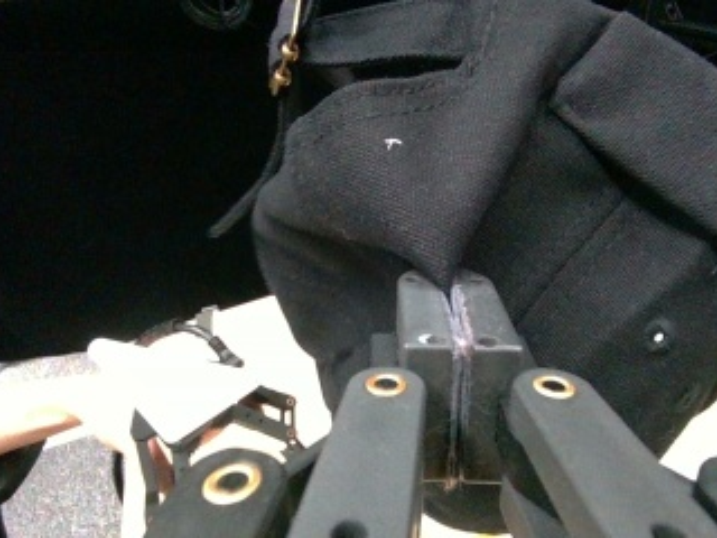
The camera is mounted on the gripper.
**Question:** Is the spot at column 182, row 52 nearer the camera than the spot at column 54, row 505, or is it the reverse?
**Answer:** The spot at column 182, row 52.

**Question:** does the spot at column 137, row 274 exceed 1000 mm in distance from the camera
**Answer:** Yes.

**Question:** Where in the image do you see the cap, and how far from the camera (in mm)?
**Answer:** column 543, row 169, 116 mm

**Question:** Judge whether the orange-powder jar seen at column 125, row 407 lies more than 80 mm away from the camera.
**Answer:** Not in view.

